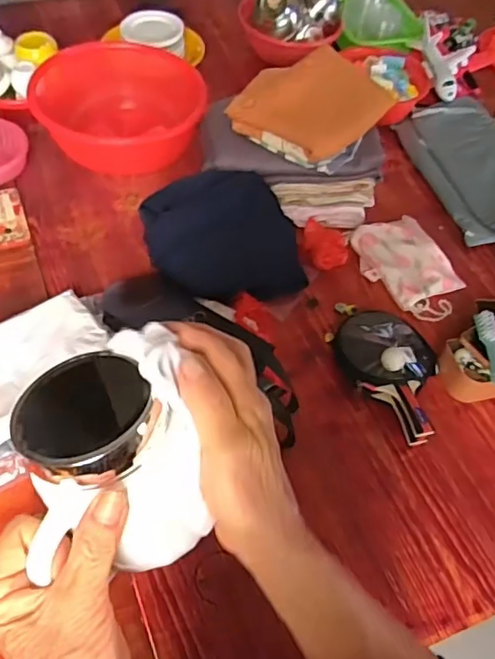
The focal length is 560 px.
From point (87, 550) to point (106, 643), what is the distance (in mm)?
46

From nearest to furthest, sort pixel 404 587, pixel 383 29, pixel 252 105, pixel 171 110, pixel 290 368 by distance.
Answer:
1. pixel 404 587
2. pixel 290 368
3. pixel 252 105
4. pixel 171 110
5. pixel 383 29

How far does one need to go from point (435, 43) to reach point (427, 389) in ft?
3.159

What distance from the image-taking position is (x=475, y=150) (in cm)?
133.6

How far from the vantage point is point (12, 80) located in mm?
1346

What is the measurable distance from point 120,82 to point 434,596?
1.212 m

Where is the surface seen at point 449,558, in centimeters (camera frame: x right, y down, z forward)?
(30.3, 34.1, 77.4)

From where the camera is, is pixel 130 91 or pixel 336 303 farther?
pixel 130 91

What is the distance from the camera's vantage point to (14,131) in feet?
4.141

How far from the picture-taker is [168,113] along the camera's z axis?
1.296m

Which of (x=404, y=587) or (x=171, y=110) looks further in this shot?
(x=171, y=110)

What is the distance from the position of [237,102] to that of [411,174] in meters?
0.420

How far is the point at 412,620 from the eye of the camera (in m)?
0.716

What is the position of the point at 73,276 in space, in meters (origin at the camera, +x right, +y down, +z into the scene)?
(-0.316, -0.090, 1.060)

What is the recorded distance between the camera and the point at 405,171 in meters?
1.295

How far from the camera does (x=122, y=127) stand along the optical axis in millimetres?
1304

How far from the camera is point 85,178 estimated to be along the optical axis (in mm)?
1222

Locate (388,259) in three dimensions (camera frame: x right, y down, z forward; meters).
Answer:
(0.270, -0.127, 1.082)

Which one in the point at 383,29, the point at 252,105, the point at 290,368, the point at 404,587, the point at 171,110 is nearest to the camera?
the point at 404,587

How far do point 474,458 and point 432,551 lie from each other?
191mm

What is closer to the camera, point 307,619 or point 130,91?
point 307,619

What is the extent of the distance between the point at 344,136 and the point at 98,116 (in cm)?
56.1

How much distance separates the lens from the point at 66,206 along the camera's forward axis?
116.2 cm
